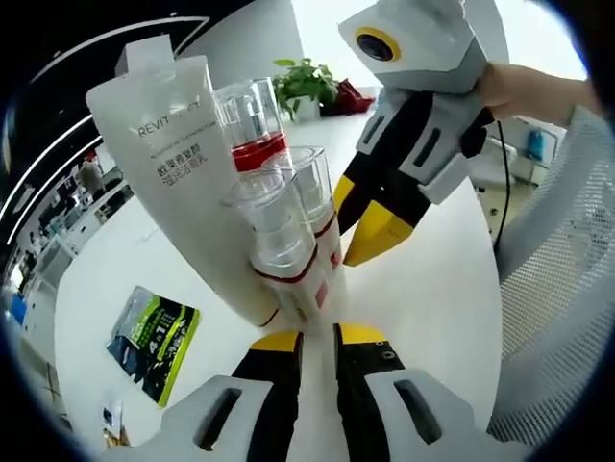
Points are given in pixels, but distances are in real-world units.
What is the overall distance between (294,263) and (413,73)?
0.121 metres

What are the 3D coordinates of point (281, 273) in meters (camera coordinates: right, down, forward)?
(-0.014, 0.019, 0.089)

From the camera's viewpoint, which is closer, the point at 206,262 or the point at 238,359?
the point at 206,262

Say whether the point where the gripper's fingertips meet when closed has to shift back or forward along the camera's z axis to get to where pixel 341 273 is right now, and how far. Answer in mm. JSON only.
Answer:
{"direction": "forward", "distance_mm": 23}

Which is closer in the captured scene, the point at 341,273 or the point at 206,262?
the point at 206,262

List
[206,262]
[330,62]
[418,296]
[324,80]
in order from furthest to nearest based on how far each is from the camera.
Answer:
[330,62], [324,80], [418,296], [206,262]

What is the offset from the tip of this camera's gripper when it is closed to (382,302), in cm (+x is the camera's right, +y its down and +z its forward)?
(6.2, 0.9, 3.2)

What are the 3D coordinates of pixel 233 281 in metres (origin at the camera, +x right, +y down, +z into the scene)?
(-0.040, 0.026, 0.097)

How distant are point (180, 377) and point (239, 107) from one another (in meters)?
0.218

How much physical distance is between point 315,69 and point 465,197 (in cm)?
90.9

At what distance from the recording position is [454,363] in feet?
0.323

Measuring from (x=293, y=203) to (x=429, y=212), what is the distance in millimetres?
215

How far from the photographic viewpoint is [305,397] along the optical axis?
0.108 metres

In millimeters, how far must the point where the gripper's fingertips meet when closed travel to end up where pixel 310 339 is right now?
39

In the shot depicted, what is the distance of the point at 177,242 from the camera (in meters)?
0.073

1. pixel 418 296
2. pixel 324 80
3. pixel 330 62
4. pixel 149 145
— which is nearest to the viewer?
pixel 149 145

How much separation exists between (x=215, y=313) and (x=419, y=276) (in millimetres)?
198

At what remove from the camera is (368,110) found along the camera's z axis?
91.4 centimetres

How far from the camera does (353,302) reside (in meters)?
0.162

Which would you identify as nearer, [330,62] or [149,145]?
[149,145]

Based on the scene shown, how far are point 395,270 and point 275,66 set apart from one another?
9.053ft

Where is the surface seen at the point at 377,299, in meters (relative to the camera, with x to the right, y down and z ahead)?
(0.055, 0.058, 0.159)

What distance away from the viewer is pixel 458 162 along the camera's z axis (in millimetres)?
80

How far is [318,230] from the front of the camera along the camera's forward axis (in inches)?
4.15

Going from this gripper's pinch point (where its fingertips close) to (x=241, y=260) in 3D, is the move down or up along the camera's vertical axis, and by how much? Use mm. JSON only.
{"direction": "up", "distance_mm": 36}

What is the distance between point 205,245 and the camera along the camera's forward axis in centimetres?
8.0

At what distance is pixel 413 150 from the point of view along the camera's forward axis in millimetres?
99
